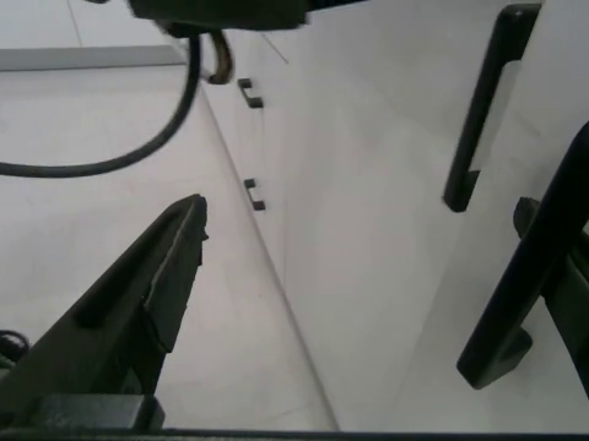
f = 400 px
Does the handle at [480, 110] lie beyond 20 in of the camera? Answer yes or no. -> No
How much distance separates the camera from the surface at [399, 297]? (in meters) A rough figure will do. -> 0.31 m
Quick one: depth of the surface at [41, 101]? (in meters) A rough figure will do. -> 1.59 m
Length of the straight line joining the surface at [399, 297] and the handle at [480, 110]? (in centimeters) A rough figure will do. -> 17 cm
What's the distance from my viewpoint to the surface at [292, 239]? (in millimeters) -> 614 mm
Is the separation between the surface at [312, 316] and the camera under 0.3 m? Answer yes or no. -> No
